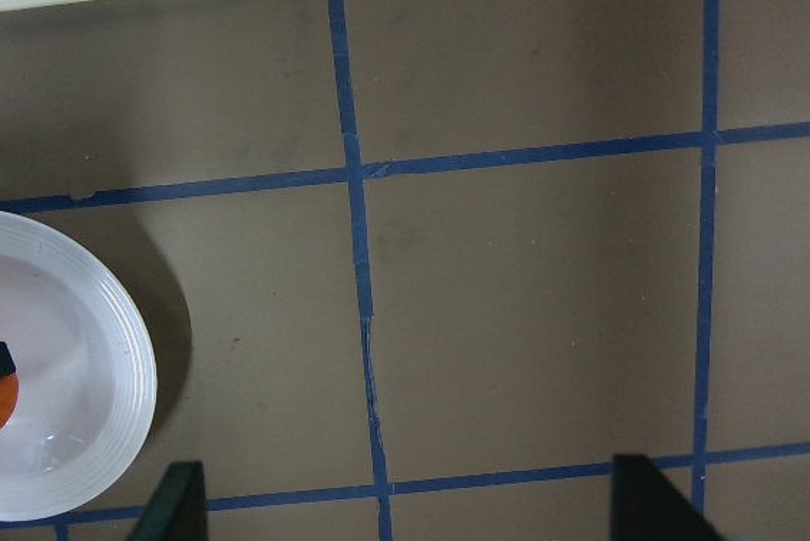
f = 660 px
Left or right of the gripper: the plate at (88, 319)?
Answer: Left.
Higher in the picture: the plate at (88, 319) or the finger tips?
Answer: The plate at (88, 319).
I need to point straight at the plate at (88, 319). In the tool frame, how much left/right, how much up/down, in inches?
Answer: 7.6 inches to the left, 1.1 inches down.
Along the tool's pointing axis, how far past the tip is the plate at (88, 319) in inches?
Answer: 11.4 inches.
